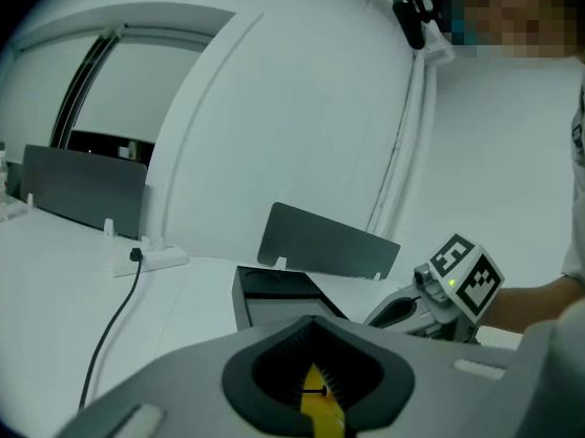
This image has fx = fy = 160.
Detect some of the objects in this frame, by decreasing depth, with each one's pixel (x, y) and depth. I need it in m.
gray desk divider: [308, 241]; 0.625 m
black box: [259, 296]; 0.300 m

